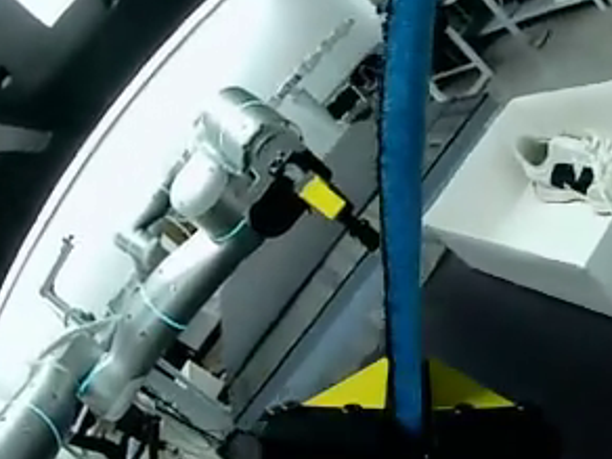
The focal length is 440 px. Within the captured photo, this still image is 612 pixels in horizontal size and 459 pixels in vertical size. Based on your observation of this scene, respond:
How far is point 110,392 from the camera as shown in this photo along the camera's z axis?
65.5 cm

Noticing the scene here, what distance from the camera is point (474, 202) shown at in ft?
2.386

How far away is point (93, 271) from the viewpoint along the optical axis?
4.557m

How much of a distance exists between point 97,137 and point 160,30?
130.3cm

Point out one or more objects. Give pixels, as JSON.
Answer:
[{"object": "insole", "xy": [411, 166]}]

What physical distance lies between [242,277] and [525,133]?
1814mm

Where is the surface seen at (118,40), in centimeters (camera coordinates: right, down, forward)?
(-215.8, -195.4, 421.3)

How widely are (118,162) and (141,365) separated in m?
4.290

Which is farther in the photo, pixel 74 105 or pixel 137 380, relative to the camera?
pixel 74 105

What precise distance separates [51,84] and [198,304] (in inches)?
184.28

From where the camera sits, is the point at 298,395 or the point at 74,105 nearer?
the point at 298,395

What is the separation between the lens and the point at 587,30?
2.425m

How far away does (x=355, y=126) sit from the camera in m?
2.422

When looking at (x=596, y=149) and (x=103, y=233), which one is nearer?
(x=596, y=149)

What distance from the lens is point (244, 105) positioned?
1.984ft

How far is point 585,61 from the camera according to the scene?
2240mm

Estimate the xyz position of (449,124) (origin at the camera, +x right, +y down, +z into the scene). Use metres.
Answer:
(0.458, -0.341, 1.343)

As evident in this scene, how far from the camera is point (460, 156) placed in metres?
1.227
